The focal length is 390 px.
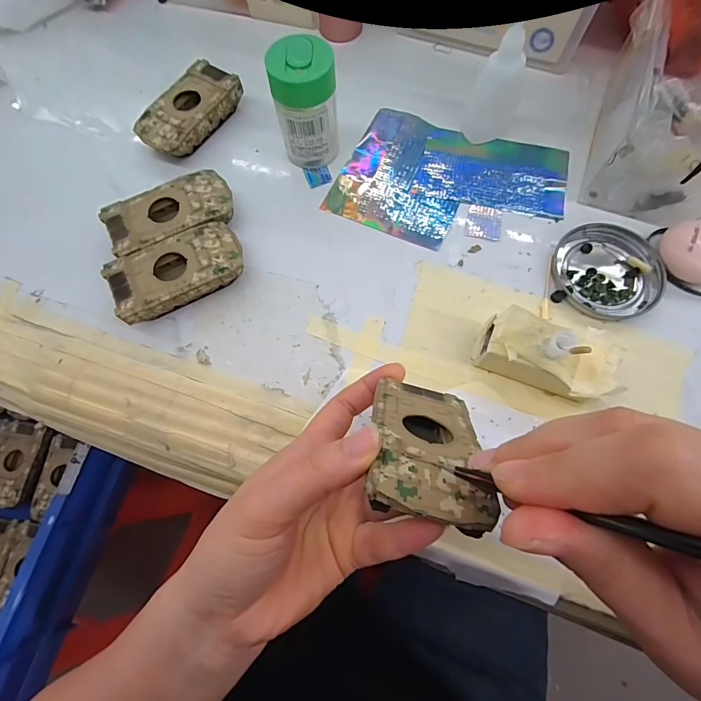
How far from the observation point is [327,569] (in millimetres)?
187

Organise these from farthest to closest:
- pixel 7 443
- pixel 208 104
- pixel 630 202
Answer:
pixel 7 443 > pixel 208 104 > pixel 630 202

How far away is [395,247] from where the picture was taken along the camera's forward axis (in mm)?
315

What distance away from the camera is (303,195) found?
337 mm

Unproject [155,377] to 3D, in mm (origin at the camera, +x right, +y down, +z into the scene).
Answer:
(-140, 19, 280)

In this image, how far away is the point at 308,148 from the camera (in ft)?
1.059

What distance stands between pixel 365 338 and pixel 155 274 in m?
0.163

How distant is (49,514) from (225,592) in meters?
0.364

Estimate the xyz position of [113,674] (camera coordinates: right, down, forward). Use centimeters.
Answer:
(-11.7, 16.0, 19.3)

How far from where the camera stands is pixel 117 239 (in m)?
0.296

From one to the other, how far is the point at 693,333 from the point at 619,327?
0.175ft

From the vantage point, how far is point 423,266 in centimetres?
30.9

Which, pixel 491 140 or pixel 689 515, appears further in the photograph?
pixel 491 140

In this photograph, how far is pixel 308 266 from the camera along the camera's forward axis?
31.3 centimetres

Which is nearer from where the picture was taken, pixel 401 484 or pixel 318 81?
pixel 401 484

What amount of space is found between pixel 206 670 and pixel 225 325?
0.206 metres

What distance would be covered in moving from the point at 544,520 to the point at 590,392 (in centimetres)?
16.5

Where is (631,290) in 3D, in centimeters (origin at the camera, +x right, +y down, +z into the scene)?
(21.3, -4.6, 29.7)

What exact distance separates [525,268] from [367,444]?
0.743 feet

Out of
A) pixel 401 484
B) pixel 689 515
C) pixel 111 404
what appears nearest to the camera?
pixel 689 515

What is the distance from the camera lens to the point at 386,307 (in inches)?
11.73

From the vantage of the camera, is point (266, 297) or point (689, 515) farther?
point (266, 297)

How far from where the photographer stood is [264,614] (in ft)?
0.567
